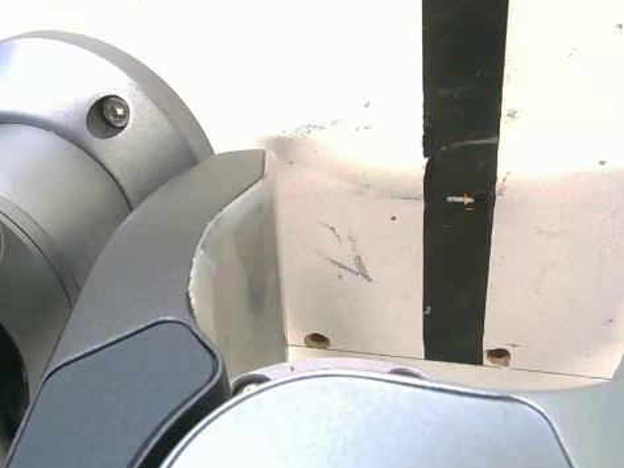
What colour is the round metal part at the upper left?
The round metal part is silver-grey.
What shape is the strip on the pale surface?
Long, narrow and roughly rectangular.
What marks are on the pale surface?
It has scattered dark scuffs and specks.
quick q: the black strip located at 466,124 under 7 cm from the cam? Return a boolean.
False
